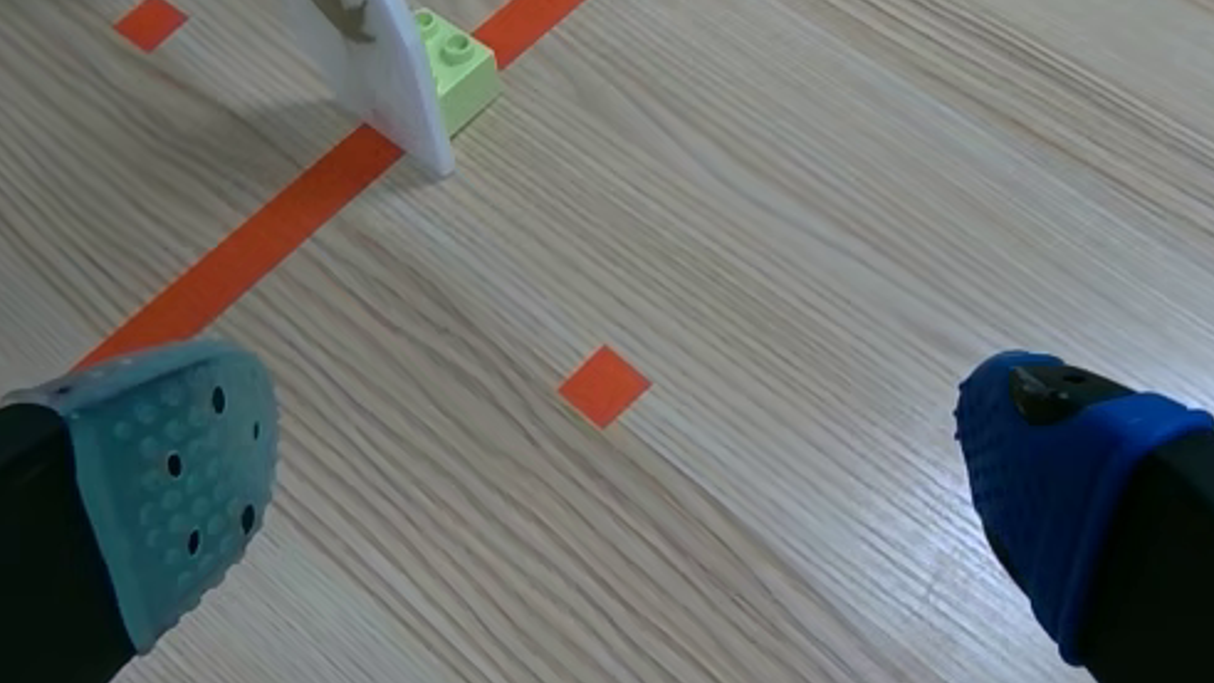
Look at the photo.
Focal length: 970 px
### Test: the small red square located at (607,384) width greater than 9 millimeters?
Yes.

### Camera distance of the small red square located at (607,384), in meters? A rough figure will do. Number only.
0.29

